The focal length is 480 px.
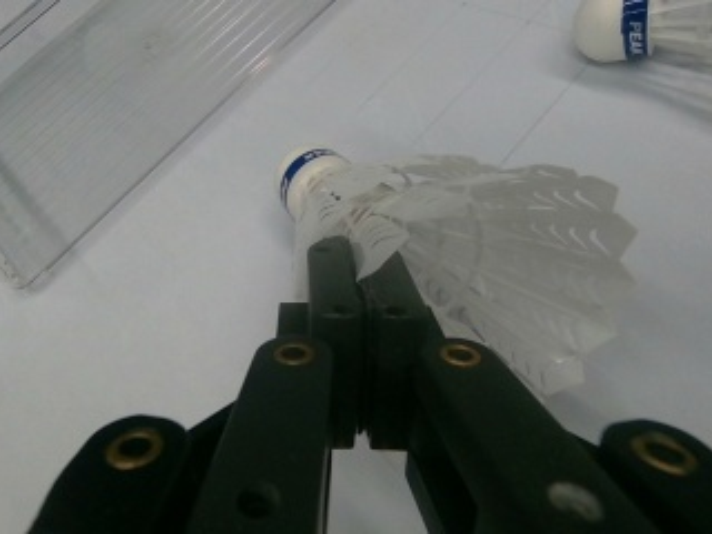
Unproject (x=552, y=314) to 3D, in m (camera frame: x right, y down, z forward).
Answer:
(0.047, 0.012, 0.121)

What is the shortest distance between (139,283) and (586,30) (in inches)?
7.07

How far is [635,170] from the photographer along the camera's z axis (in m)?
0.156

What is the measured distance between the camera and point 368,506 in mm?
126

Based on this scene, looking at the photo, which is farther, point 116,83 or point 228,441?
point 116,83

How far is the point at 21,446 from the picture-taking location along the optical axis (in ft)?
0.510

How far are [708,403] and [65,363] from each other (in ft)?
0.641

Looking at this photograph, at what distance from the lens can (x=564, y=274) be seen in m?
0.124

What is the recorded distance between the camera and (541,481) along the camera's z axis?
0.052 meters

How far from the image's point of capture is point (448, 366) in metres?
0.073

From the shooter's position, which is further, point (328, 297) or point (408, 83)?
point (408, 83)

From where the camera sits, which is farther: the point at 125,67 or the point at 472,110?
the point at 125,67

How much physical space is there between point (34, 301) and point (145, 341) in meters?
0.062

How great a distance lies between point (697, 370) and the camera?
0.127 metres

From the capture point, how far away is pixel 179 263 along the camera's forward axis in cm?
17.7

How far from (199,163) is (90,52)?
13.1cm

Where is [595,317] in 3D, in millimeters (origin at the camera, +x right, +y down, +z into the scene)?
(56, 12, 119)

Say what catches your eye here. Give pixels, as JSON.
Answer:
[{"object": "shuttlecock", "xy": [463, 239]}]
